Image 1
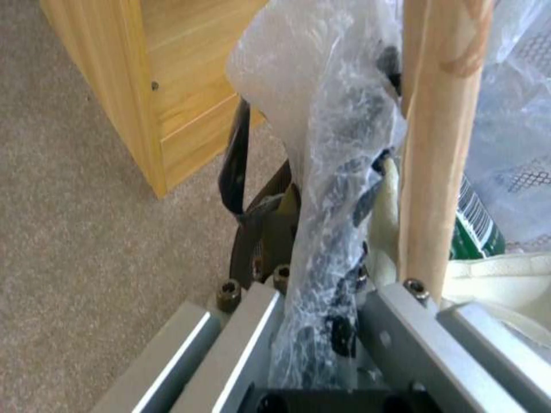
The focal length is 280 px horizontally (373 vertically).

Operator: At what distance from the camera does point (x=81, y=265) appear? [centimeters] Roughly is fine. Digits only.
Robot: 35
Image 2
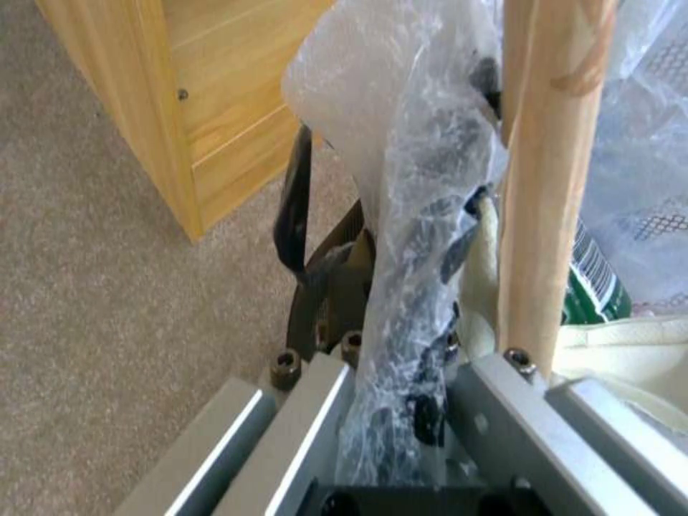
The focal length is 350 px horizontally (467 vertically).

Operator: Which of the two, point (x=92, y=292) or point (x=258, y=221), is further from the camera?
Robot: point (x=258, y=221)
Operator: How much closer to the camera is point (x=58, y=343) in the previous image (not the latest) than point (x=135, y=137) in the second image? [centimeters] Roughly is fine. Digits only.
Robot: 7
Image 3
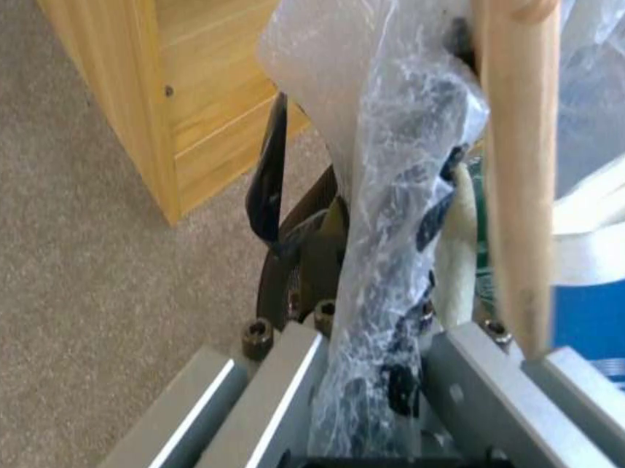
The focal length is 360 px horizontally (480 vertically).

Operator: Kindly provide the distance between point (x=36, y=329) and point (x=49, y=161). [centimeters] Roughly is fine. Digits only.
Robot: 16
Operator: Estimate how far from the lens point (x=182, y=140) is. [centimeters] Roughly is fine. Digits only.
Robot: 37
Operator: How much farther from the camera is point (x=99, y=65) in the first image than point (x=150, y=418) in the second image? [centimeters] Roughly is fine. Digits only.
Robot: 5
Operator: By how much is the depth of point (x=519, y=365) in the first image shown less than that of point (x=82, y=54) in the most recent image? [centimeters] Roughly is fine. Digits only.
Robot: 37
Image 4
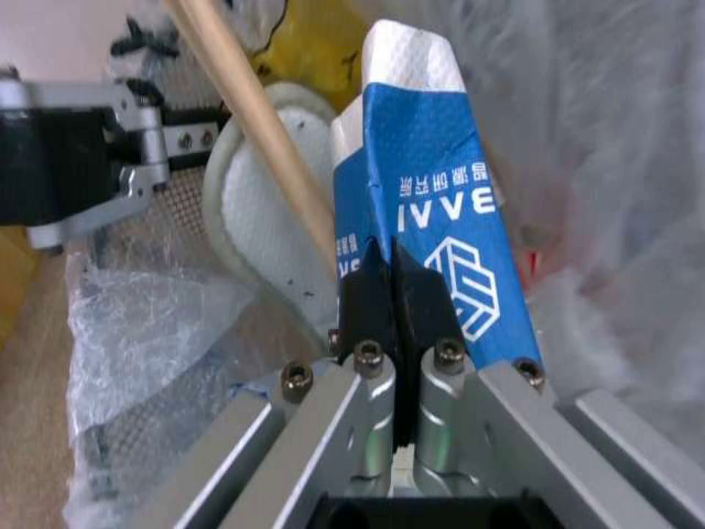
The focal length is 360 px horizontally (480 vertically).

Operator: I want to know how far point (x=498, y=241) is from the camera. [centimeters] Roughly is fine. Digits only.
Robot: 14
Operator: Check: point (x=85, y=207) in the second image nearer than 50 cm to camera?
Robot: Yep.
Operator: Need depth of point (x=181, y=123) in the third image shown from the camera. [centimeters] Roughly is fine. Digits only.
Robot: 38
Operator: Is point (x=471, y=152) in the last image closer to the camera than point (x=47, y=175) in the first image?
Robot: Yep.
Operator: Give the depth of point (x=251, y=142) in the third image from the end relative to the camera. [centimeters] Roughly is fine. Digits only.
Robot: 37
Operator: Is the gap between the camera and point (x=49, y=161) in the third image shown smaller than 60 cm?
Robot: Yep.
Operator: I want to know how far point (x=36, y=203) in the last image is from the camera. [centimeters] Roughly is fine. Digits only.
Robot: 13
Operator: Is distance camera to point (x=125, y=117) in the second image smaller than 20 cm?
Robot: Nope.
